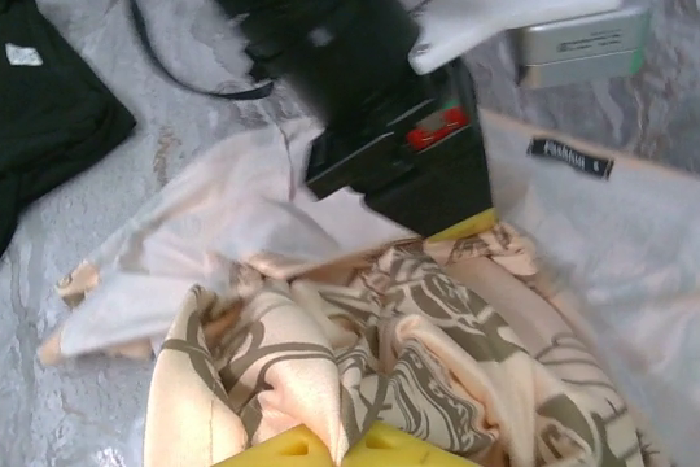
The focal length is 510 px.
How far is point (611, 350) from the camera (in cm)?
25.8
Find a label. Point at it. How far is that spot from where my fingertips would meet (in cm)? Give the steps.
Where the fingertips would meet: at (335, 446), depth ≈ 9.3 cm
Label: at (569, 157), depth ≈ 31.8 cm
Forward = object depth − fingertip depth = 31.8 − 9.3 = 22.5 cm
Right of the fingertips ≈ 15.1 cm
Down from the fingertips ≈ -9.7 cm
Total distance = √(forward² + right² + down²) = √(22.5² + 15.1² + (-9.7)²) = 28.8 cm
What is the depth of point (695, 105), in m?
0.322
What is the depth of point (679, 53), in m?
0.345
